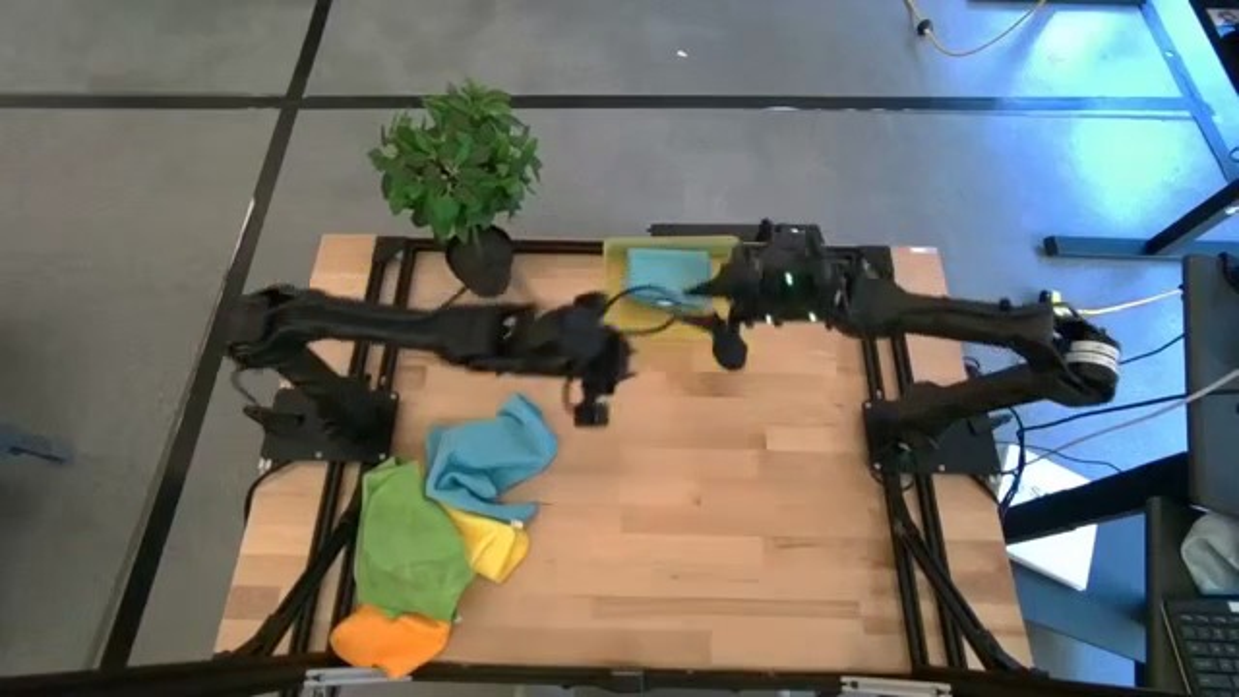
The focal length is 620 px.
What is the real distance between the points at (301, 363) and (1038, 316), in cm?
87.1
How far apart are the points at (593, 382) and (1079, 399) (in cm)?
56.8
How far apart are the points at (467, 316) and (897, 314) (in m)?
0.510
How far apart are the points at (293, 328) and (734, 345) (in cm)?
52.4
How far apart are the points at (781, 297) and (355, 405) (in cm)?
62.4
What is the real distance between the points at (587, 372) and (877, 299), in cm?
36.9
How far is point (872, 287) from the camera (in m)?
0.768
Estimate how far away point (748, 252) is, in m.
0.878
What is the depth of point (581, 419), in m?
0.810
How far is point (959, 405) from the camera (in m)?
0.849
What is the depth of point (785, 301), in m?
0.812
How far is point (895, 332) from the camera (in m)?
0.757
